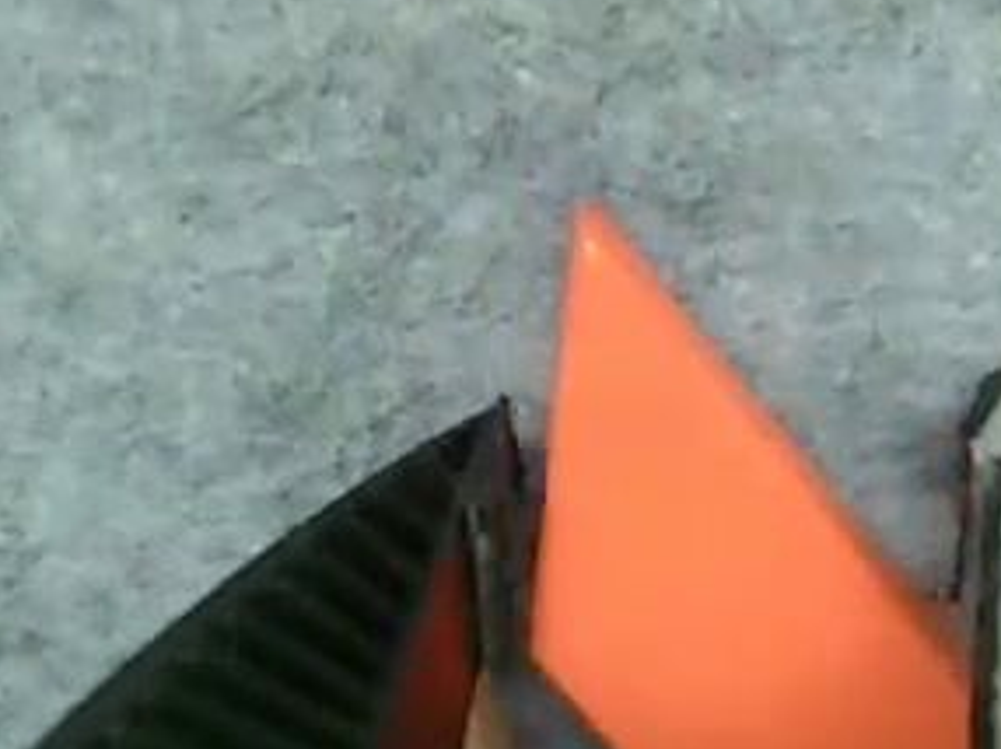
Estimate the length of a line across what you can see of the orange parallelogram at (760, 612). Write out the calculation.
True size ~ 2.5 cm
Edges: (605, 740), (859, 531)
Size in pixels = sqrt((859 - 605)**2 + (740 - 531)**2) = 329 px
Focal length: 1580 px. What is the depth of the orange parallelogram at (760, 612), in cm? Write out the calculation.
Distance = focal length * true size / size in pixels = 1580 * 2.5 / 329 = 12.0 cm
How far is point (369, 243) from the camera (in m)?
0.11
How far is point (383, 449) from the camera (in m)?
0.12
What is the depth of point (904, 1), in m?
0.11
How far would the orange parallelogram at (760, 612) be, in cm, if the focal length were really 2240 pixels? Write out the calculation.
Distance = focal length * true size / size in pixels = 2240 * 2.5 / 329 = 17.0 cm
